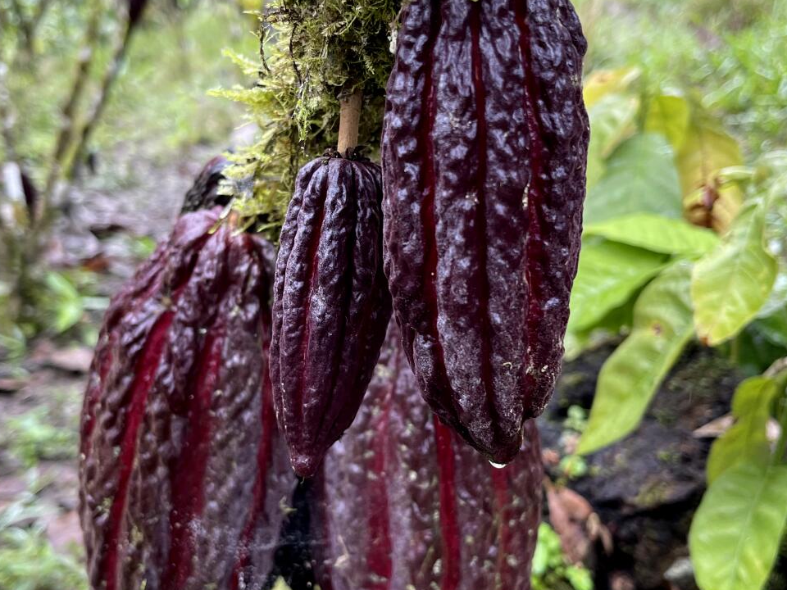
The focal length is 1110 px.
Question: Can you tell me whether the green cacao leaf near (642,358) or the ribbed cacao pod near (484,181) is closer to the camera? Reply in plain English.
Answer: Looks like the ribbed cacao pod.

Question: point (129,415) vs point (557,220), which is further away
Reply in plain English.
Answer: I think point (129,415).

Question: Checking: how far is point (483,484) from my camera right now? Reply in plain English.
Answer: Its depth is about 510mm.

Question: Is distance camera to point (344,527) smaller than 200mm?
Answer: No.

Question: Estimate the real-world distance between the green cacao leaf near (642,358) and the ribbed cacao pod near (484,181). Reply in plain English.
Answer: 322mm or so.

